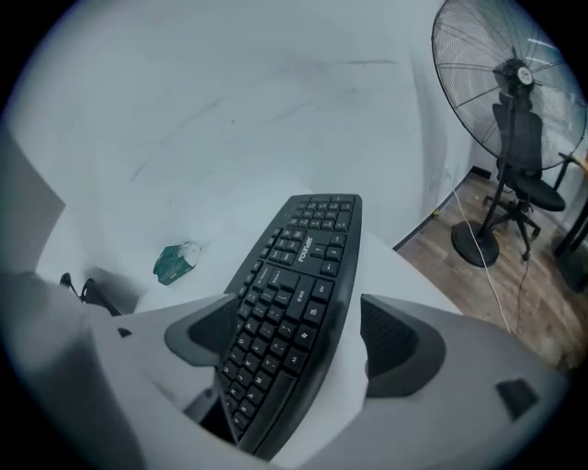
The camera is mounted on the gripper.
### Pick the farther one: the surface at <385, 223> or the surface at <239, 150>.
The surface at <385, 223> sits farther back.

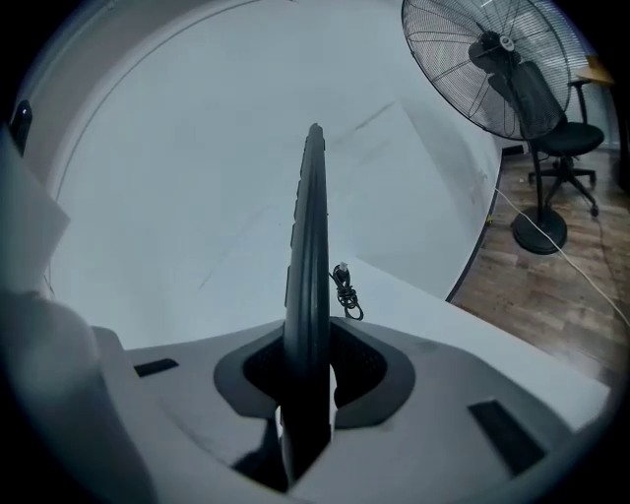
### Pick the farther one: the surface at <429, 147> or the surface at <181, 218>.
The surface at <429, 147> sits farther back.

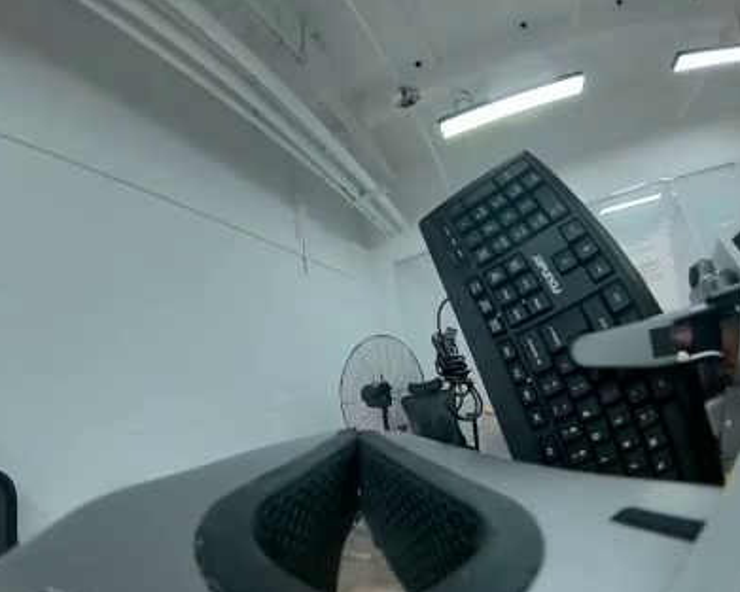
### Pick the farther one: the surface at <175, 91> or the surface at <443, 159>.
The surface at <443, 159> sits farther back.

